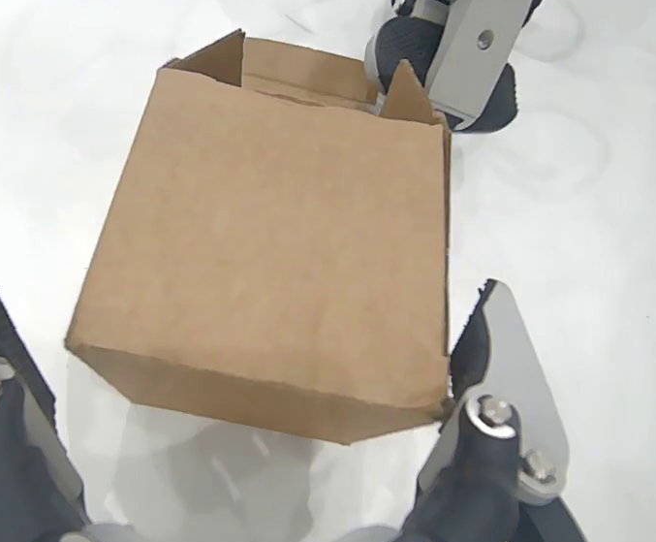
The carton at (274, 245) — depth?

Approx. 108 mm.

How much deeper does the point at (646, 293) sit in the image than the point at (574, 410)?

Approx. 33 mm.

Who is nearer to the camera, the point at (271, 132) or the point at (41, 462)?

The point at (41, 462).

Is the separation between the point at (328, 174) and the camera under 57 mm? True or false?

False.

Report the point-to-point distance between the point at (201, 185) and the carton at (274, 245).

Approx. 24 mm.

From where this photo was taken, how far away is the point at (626, 125)?

Approx. 279 mm.

Find the distance between the point at (201, 185) and the camera.

Approx. 110 mm.

